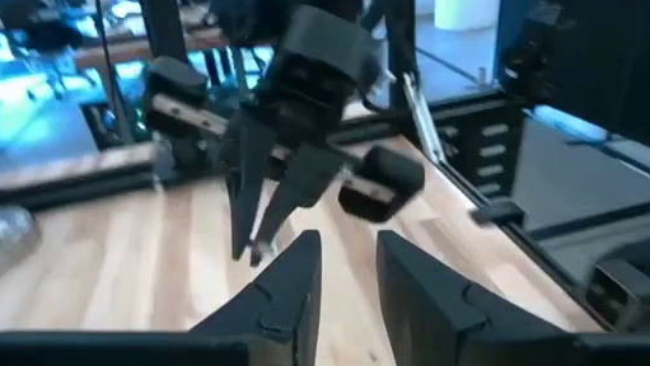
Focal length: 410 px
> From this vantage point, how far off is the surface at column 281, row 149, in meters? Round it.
Approx. 0.26m.
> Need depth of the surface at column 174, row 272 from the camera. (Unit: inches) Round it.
Approx. 19in.
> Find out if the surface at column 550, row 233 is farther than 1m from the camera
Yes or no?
Yes.
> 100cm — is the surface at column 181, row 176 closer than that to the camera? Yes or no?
Yes.
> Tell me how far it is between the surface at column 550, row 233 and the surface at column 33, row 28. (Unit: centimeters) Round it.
Approx. 454cm.
